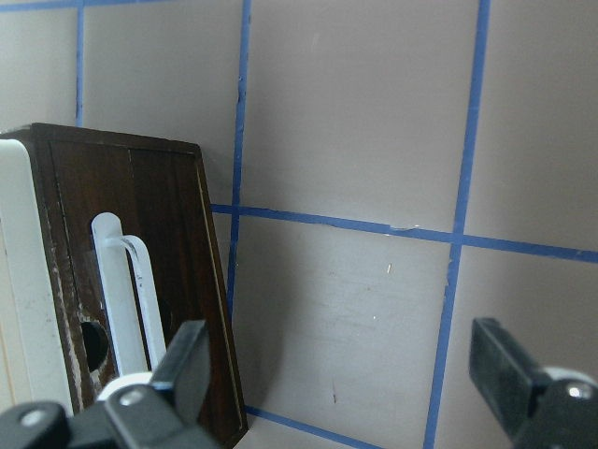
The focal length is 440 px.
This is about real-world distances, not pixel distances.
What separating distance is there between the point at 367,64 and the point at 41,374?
36.8 centimetres

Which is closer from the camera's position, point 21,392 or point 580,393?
point 580,393

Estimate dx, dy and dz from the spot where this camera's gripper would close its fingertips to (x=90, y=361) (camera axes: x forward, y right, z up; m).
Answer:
(0.164, -0.172, -0.064)

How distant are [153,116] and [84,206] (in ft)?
0.667

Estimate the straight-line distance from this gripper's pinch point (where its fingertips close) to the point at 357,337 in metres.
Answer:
0.304

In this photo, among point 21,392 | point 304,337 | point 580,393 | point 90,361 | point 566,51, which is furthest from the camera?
point 304,337

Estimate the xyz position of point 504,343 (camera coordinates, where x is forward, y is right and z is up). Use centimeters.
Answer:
(12.5, 5.6, -3.5)

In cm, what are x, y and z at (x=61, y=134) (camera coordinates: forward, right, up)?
(32.7, -18.4, 6.6)

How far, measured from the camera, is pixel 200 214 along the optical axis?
1.553 feet

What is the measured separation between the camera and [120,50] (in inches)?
20.27

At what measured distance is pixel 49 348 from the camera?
11.90 inches

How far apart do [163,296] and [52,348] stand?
0.367 feet

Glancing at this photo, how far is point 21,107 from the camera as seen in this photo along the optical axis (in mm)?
581

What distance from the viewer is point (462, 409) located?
0.420 metres

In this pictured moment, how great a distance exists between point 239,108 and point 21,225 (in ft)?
0.805

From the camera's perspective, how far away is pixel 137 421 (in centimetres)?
9.1

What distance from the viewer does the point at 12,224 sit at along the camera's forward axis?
0.290 metres

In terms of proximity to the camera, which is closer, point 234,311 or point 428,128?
point 428,128

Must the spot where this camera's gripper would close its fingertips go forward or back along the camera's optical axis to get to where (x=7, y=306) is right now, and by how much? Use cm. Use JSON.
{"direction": "forward", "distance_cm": 12.1}

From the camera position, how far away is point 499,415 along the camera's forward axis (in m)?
0.123

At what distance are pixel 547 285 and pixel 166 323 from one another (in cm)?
34.3

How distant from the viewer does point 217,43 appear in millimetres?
469

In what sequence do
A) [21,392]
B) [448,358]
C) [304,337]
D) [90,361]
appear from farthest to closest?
[304,337]
[448,358]
[90,361]
[21,392]

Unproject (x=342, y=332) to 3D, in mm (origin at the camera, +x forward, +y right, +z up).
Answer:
(455, 38, -114)

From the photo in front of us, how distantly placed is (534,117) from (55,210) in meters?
0.387

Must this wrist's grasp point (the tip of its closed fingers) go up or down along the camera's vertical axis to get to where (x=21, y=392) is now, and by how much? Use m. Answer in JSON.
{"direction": "down", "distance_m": 0.076}

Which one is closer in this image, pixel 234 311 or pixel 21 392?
pixel 21 392
